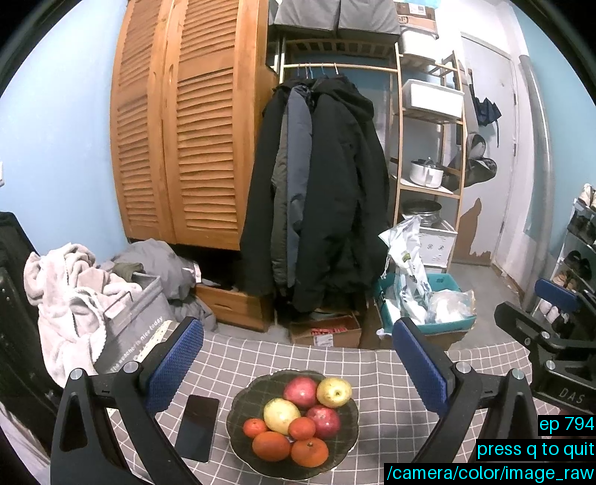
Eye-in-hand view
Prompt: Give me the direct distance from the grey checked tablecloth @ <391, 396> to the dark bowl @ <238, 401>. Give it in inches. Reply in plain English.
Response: The distance is about 12.4 inches.

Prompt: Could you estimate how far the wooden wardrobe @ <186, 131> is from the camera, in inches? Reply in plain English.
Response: Approximately 26.2 inches.

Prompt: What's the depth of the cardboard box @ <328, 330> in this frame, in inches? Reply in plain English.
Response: Roughly 35.3 inches from the viewpoint.

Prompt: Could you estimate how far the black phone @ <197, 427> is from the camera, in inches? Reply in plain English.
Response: Estimated at 12.6 inches.

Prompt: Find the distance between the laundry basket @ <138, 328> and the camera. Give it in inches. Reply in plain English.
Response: The camera is 18.3 inches from the laundry basket @ <138, 328>.

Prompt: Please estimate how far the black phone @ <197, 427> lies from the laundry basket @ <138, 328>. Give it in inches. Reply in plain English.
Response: Roughly 11.8 inches.

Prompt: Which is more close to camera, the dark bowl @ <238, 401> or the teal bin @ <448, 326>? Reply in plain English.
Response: It looks like the dark bowl is nearer.

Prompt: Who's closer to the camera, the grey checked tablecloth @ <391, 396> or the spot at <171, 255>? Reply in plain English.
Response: That would be the grey checked tablecloth @ <391, 396>.

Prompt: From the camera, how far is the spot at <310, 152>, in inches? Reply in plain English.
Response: About 23.9 inches from the camera.

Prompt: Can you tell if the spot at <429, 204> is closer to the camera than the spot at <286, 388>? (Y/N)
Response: N

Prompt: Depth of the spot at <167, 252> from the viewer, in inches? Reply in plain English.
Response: About 31.3 inches.

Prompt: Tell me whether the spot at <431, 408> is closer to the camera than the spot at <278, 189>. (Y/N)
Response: Y

